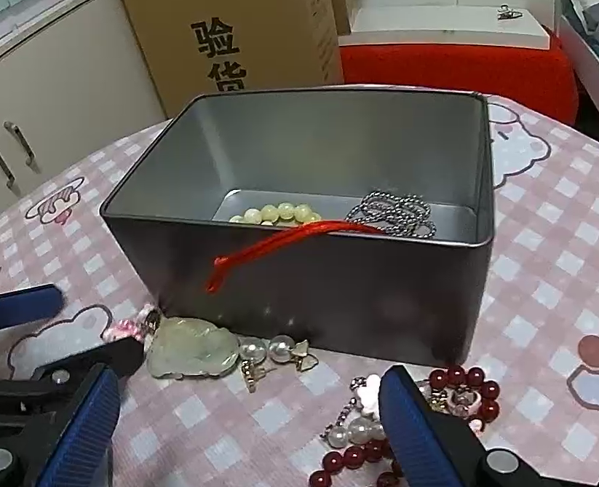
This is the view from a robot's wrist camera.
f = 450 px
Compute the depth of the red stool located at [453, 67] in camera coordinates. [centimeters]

It's about 123.6 cm away.

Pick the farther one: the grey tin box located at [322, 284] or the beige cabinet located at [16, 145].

Probably the beige cabinet.

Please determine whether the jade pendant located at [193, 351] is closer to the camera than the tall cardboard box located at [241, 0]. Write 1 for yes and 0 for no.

1

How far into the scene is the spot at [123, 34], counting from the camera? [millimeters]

988 mm or so.

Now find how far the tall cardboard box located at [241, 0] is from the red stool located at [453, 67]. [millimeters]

Estimated: 683 mm.

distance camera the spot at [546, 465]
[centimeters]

Looks like 13.0 cm.

